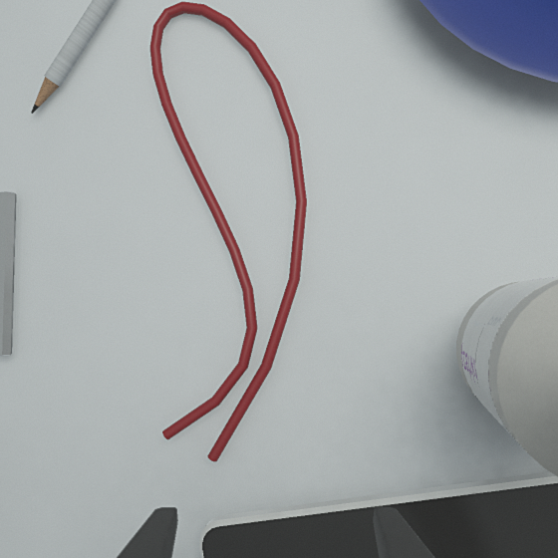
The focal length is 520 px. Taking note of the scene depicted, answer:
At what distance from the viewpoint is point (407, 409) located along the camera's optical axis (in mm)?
208

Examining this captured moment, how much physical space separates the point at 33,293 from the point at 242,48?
14.9 centimetres

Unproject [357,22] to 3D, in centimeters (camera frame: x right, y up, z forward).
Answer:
(3.3, 10.8, 21.8)

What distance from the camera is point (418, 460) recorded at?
20.6cm

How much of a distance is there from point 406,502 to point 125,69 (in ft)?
0.73

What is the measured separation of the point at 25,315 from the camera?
9.63 inches

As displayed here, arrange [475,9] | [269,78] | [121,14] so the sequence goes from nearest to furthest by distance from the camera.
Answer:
[475,9] → [269,78] → [121,14]

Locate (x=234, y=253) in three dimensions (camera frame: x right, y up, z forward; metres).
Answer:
(-0.019, 0.011, 0.220)

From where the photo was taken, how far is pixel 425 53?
0.21 m

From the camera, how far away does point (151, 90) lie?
0.23 meters

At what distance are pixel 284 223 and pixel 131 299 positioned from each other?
0.08 meters

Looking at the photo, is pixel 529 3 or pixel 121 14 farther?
pixel 121 14

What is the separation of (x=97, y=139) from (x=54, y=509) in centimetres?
17.3

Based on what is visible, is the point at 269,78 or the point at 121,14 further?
the point at 121,14

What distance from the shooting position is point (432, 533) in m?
0.20

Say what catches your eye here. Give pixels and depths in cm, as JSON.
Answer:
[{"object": "pen", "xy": [73, 49], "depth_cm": 23.6}]

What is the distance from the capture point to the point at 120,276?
0.23m

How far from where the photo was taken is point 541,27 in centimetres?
19.2
